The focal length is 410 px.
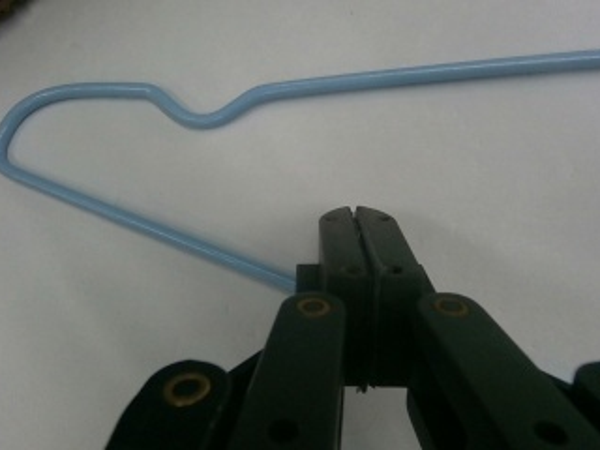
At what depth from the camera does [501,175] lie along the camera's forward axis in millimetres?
111

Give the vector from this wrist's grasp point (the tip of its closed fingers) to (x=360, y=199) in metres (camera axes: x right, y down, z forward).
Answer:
(0.004, -0.014, 0.004)

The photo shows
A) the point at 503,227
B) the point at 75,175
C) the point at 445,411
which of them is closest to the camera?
the point at 445,411

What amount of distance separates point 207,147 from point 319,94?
0.037 meters

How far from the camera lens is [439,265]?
0.109 metres

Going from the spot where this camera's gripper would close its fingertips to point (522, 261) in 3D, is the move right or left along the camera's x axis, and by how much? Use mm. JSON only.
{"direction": "right", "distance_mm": 46}

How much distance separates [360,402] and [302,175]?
6.4 cm

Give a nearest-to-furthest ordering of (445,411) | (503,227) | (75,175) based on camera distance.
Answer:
(445,411) → (503,227) → (75,175)

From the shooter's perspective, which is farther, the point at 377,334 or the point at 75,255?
the point at 75,255

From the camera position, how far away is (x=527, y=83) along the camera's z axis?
0.114m

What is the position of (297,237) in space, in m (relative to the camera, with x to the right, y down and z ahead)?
(-0.001, 0.003, 0.116)

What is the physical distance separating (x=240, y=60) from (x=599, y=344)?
12.8cm

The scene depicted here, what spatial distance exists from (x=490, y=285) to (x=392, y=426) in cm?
4.5

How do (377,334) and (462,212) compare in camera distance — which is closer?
(377,334)

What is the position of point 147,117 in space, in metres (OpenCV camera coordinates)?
(-0.048, -0.034, 0.129)

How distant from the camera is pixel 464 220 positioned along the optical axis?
11.0cm

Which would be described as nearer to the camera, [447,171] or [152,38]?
[447,171]

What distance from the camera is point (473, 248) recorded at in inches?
4.28

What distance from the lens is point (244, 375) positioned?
61mm

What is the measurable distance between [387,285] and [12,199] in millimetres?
123

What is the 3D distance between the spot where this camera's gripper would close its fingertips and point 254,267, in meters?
0.027

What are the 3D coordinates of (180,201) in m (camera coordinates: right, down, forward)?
(-0.035, -0.007, 0.123)

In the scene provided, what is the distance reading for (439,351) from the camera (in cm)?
6.0

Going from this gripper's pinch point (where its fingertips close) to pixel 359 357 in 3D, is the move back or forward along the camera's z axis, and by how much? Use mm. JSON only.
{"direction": "back", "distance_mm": 38}

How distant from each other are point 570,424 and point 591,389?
0.011m

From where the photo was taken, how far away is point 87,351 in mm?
120

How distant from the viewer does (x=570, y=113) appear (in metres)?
0.111
